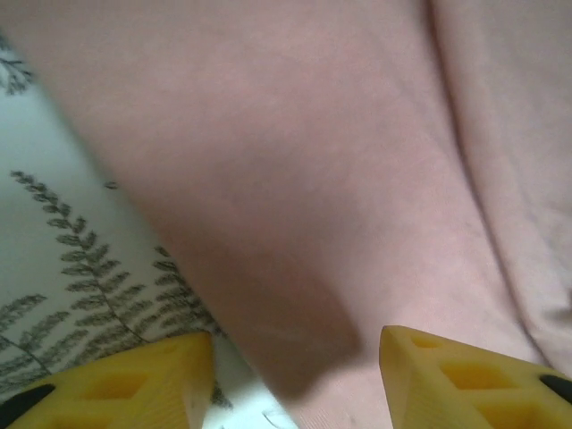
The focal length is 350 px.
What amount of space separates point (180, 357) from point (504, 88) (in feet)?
0.455

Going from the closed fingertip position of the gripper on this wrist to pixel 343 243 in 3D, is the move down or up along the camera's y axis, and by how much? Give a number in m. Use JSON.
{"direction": "up", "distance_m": 0.026}

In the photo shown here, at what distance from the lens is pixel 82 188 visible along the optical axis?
76 millimetres

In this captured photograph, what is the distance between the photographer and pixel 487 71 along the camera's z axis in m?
0.122

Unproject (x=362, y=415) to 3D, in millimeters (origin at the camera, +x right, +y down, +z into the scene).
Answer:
(24, 67, 115)

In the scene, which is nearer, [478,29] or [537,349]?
[478,29]

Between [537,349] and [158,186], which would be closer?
[158,186]

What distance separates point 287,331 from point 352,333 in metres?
0.023

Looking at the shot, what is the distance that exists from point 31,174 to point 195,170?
0.111 feet

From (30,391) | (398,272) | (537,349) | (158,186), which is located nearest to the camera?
(30,391)

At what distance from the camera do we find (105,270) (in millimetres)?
80

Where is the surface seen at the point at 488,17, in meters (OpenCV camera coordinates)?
(0.069, -0.069, 0.120)

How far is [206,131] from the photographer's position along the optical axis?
0.086 m

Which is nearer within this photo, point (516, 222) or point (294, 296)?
point (294, 296)

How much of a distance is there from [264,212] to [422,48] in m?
0.075

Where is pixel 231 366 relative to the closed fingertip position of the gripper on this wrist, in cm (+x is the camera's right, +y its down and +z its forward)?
(-1.8, 0.8, 0.2)

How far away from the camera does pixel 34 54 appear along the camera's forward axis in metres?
0.070

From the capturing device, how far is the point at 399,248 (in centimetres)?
11.5

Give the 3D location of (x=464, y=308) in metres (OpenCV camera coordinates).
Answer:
(0.067, 0.036, 0.131)

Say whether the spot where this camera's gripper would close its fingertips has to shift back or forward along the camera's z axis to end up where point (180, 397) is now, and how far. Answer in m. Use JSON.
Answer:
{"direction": "back", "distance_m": 0.024}

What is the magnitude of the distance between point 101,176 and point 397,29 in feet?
0.309

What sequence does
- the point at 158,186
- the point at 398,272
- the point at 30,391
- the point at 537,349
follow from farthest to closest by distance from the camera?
the point at 537,349, the point at 398,272, the point at 158,186, the point at 30,391

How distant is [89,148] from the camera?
0.249 ft

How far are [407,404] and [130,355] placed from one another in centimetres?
6.1

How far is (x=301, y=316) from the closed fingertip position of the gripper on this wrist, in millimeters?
10

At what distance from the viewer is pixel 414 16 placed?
108 millimetres

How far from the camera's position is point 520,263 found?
13.6 centimetres
